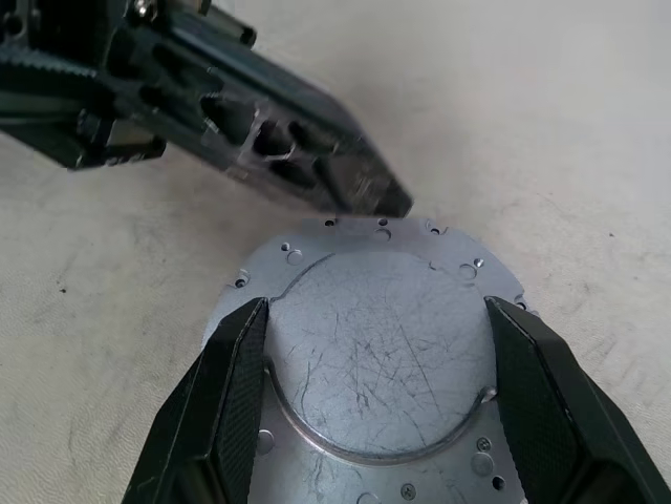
(1) Which of the spot at pixel x=37, y=422 and the spot at pixel x=559, y=296 is at the front, depth-wise?
Solution: Checking the spot at pixel x=37, y=422 against the spot at pixel x=559, y=296, the one with less depth is the spot at pixel x=37, y=422.
(2) Relative to the camera, is the spot at pixel x=28, y=470 farther off than the spot at pixel x=201, y=63?
Solution: Yes
(3) Estimate the camera's range to the spot at pixel x=538, y=227. Report lengths in millimetres.
Solution: The camera sees the spot at pixel x=538, y=227 at a depth of 161 mm.
